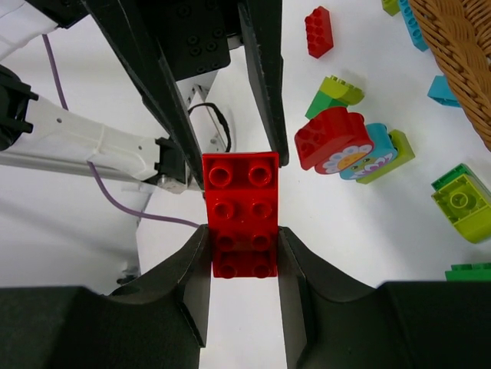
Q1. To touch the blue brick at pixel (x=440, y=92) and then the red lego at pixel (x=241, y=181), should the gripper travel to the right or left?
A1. Left

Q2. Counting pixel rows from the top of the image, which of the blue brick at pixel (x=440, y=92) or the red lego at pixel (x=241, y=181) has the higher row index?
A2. The red lego

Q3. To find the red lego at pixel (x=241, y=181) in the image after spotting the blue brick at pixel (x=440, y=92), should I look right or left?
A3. Left

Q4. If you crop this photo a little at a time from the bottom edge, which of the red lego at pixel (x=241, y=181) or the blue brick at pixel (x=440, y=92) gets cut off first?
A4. The red lego

